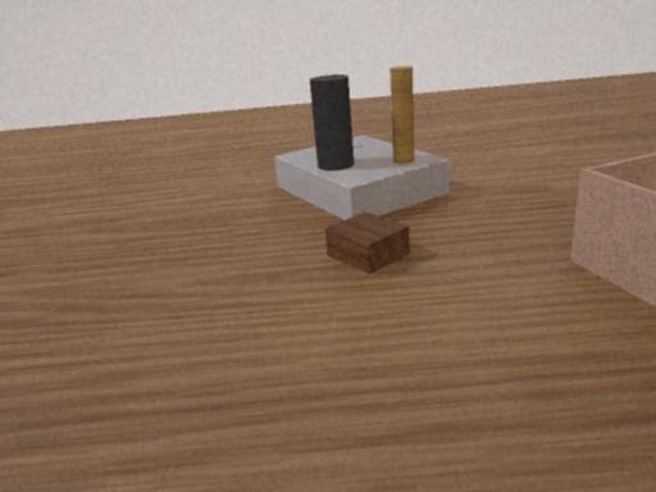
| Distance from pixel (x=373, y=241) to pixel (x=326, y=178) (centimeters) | 8.1 cm |
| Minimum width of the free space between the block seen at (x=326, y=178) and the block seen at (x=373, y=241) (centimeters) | 2.1 cm |
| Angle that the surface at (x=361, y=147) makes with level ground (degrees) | 0 degrees |
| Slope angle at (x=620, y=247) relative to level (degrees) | 90 degrees |
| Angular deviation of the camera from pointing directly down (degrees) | 65 degrees |
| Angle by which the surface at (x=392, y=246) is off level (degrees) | 90 degrees |
